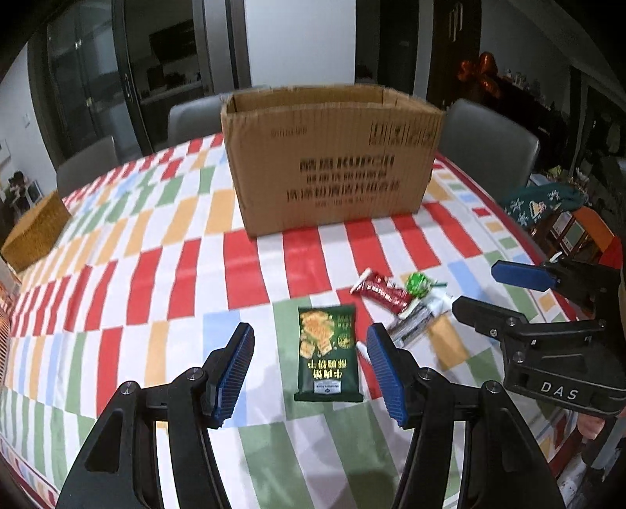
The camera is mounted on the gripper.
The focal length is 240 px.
Estimate the offset from the camera to the small green snack packet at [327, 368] in millimeters, expressed along x forward, y left, z up.
Answer: (173, -13, -78)
